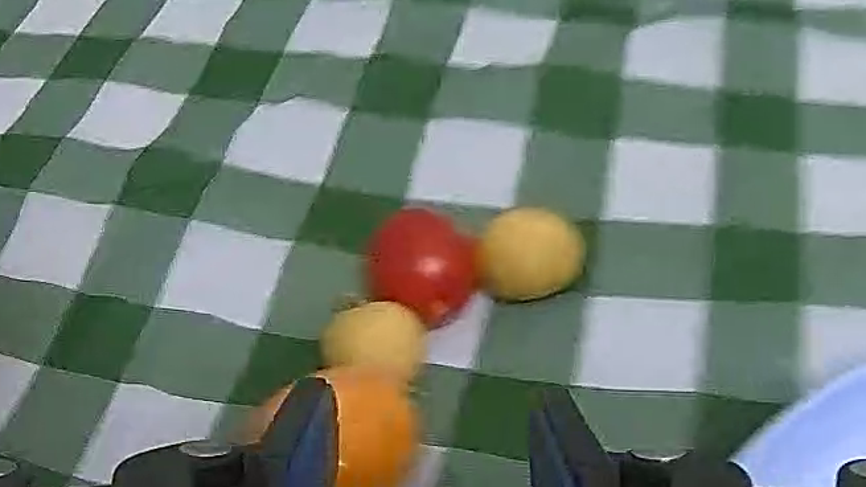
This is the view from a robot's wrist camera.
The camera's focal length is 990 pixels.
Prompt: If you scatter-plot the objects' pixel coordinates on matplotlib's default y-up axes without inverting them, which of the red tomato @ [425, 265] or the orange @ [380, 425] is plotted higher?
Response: the orange

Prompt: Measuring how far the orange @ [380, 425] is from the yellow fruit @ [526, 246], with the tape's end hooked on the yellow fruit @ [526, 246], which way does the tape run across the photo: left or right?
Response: left

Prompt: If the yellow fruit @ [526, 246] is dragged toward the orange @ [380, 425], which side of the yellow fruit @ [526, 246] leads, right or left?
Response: left

